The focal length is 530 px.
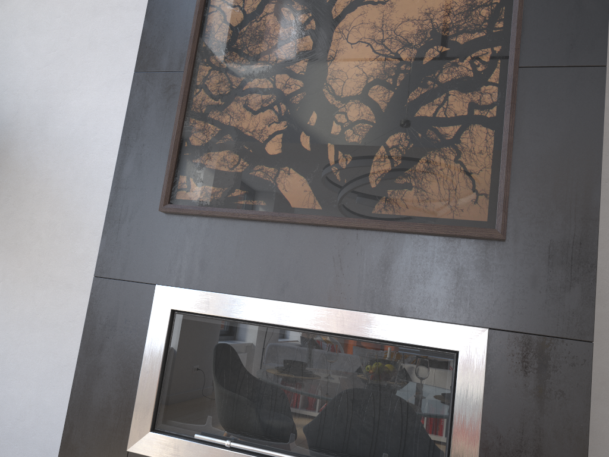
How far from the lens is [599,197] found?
1362 mm

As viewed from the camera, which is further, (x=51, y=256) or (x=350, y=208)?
(x=51, y=256)

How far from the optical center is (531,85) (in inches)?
57.7

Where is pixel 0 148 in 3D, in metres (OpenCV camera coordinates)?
(-1.40, -0.37, 2.43)

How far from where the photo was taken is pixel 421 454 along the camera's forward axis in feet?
4.52

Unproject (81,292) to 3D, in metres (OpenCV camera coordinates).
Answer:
(-0.91, 0.26, 2.15)

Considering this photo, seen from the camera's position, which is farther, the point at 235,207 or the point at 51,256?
the point at 51,256

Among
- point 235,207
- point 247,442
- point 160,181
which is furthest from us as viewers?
point 160,181

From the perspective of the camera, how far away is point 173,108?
1.80 m

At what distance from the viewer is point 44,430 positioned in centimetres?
208

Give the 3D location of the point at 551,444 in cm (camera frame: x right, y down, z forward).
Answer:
(60, 53, 129)

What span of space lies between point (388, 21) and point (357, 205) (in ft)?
1.90

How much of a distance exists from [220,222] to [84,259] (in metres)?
0.83

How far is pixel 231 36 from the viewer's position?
5.80 feet

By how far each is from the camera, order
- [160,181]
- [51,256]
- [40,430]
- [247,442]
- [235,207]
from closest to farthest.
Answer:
[247,442] < [235,207] < [160,181] < [40,430] < [51,256]

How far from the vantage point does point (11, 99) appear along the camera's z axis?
2465 mm

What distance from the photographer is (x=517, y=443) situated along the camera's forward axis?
1.31 meters

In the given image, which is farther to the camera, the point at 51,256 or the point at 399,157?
the point at 51,256

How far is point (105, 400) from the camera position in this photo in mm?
1665

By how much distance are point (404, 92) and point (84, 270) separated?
146cm

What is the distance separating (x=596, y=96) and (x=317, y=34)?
0.83 m

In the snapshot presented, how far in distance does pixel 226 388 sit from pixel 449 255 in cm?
76

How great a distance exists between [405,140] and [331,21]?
0.47 metres
